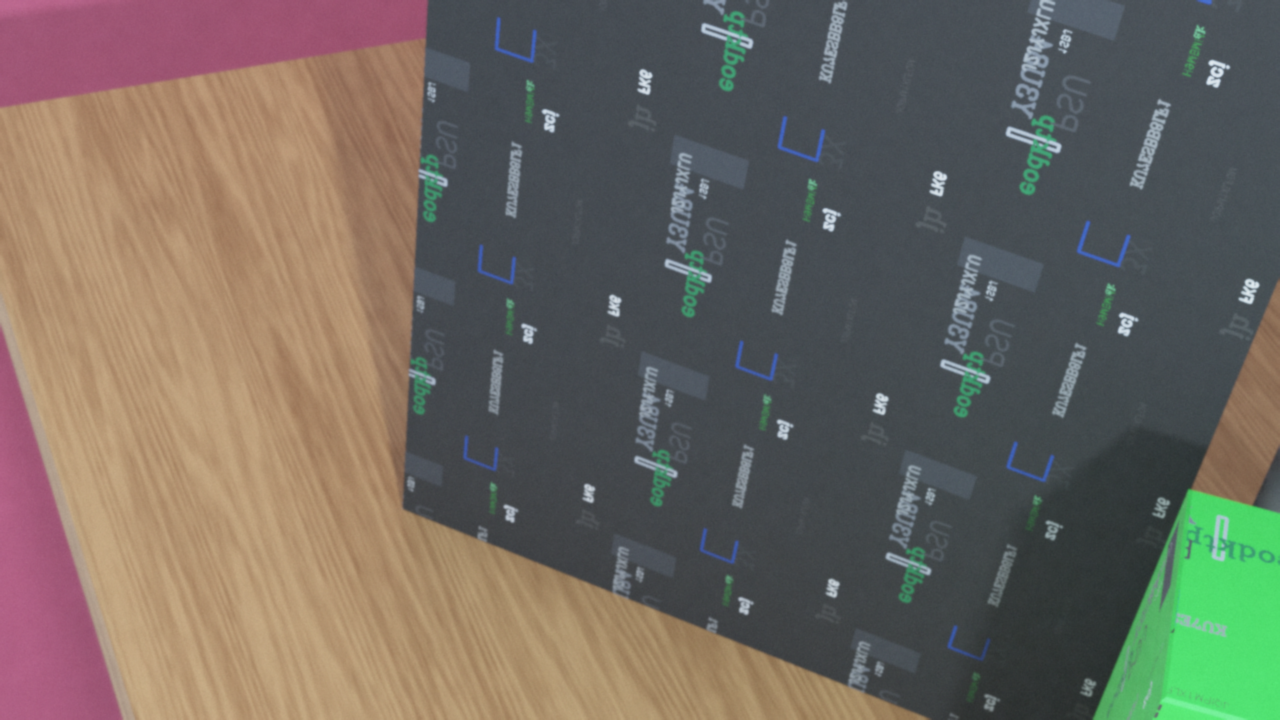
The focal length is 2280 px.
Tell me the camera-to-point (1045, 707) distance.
about 64.7 cm

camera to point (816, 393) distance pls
about 60.4 cm

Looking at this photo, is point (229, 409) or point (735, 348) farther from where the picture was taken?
point (229, 409)

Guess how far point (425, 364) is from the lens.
about 65.8 cm

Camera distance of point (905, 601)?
about 64.2 cm

